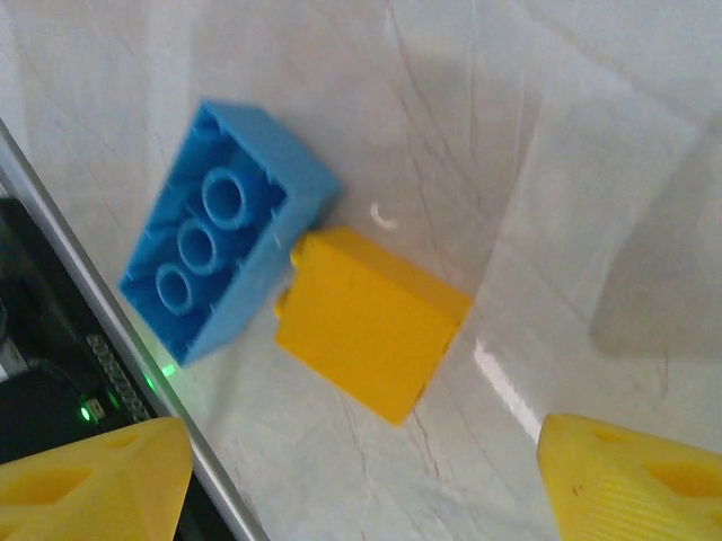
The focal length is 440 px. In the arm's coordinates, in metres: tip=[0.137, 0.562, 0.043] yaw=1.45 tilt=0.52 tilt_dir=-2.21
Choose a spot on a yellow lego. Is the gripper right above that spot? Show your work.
Yellow lego: at (368, 321)
Where the gripper would land: (384, 413)
Gap right in the picture ~ -0.003 m
Gap up in the picture ~ 0.023 m
Picture right, in the arm's axes = (cos(yaw), sin(yaw)) = (cos(1.45), sin(1.45)) = (0.121, 0.993)
Picture up, in the arm's axes = (-sin(yaw), cos(yaw)) = (-0.993, 0.121)
Move = gap right * picture right + gap up * picture up = -0.003 * (0.121, 0.993) + 0.023 * (-0.993, 0.121) = (-0.023, 0.000) m
Target = tip + move = (0.137, 0.562) + (-0.023, 0.000) = (0.114, 0.562) m
Distance to move = sqrt((-0.023)**2 + 0.000**2) = 0.023 m
Lined up (within 0.02 m)? 0.023 >= 0.02, so no
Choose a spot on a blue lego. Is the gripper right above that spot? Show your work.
Blue lego: at (226, 259)
Where the gripper would land: (384, 413)
Gap right in the picture ~ -0.041 m
Gap up in the picture ~ 0.034 m
Picture right, in the arm's axes = (cos(yaw), sin(yaw)) = (cos(1.45), sin(1.45)) = (0.121, 0.993)
Picture up, in the arm's axes = (-sin(yaw), cos(yaw)) = (-0.993, 0.121)
Move = gap right * picture right + gap up * picture up = -0.041 * (0.121, 0.993) + 0.034 * (-0.993, 0.121) = (-0.039, -0.037) m
Target = tip + move = (0.137, 0.562) + (-0.039, -0.037) = (0.098, 0.525) m
Distance to move = sqrt((-0.039)**2 + (-0.037)**2) = 0.054 m
Lined up (within 0.02 m)? 0.054 >= 0.02, so no
